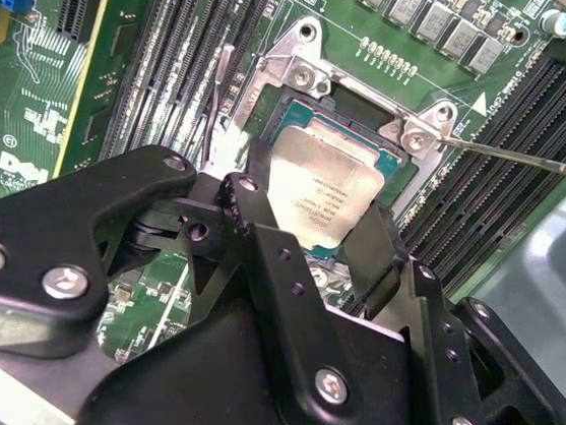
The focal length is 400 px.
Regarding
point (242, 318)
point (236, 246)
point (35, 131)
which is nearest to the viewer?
point (242, 318)

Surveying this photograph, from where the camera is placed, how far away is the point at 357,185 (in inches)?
5.94

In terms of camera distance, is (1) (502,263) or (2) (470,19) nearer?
(2) (470,19)

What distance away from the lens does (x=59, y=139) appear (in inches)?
6.14

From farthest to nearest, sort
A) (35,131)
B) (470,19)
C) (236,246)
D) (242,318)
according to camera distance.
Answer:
(35,131) > (470,19) > (236,246) > (242,318)

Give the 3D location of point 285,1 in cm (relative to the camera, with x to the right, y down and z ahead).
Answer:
(0.1, -6.8, 12.9)

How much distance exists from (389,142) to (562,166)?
2.42 inches

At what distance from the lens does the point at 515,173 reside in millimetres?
152

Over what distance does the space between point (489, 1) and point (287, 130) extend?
77mm

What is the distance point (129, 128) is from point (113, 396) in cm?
11.4

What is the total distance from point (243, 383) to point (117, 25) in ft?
0.337

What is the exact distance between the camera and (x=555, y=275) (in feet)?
0.497

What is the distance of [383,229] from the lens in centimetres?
13.6

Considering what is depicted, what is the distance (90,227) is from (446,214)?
0.134 meters

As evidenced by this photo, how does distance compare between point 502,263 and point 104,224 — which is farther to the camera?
point 502,263

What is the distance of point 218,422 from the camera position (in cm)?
5.9

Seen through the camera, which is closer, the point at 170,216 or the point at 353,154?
the point at 170,216

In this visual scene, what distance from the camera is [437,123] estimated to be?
0.476ft

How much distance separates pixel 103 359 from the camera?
6.5 centimetres

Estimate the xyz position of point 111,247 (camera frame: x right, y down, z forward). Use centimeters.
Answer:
(-4.0, 0.8, 9.3)

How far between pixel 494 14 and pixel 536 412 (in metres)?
0.117

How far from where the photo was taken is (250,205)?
10.4 centimetres

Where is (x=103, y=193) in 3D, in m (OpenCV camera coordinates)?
(-0.038, -0.004, 0.086)
